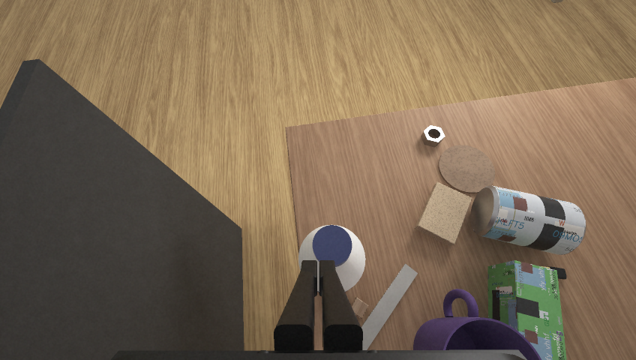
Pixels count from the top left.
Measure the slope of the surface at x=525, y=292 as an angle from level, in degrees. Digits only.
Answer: 0
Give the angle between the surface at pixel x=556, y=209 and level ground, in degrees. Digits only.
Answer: 12
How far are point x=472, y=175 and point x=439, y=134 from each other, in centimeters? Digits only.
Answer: 8.9
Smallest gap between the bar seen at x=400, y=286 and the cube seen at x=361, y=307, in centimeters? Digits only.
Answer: 0.7
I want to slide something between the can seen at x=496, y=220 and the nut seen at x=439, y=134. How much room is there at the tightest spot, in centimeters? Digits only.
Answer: 10.5
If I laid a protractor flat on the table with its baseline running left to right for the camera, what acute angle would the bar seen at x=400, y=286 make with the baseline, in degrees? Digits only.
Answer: 49
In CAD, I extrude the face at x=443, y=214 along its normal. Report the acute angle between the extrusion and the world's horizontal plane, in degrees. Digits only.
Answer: 90
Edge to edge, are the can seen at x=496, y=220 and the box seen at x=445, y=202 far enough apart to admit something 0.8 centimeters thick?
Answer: no
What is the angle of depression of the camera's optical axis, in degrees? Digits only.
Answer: 65
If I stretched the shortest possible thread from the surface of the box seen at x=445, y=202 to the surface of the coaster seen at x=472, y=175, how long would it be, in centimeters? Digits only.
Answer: 1.3
